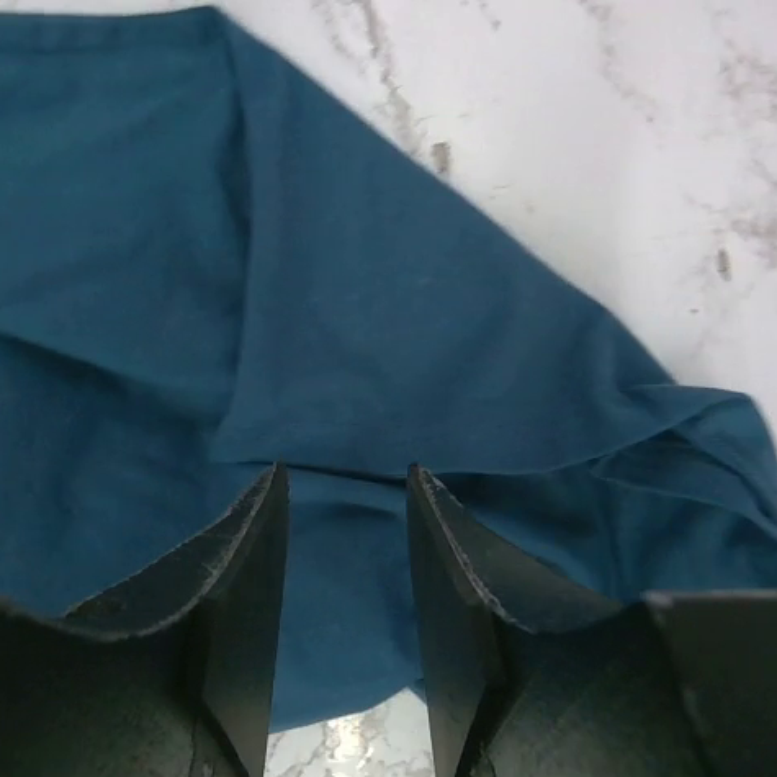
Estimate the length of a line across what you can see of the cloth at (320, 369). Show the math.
True size: about 23.1 cm
Opposite edges: (320, 89), (320, 718)
Apparent size = 718 - 89 = 629 px
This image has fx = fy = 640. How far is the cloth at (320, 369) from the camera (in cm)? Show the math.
Depth = focal length * true size / apparent size = 640 * 23.1 / 629 = 23.5 cm
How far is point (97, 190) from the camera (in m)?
0.229
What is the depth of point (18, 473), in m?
0.215
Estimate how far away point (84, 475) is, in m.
0.222
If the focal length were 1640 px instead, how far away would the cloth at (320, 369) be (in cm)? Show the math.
Depth = focal length * true size / apparent size = 1640 * 23.1 / 629 = 60.2 cm
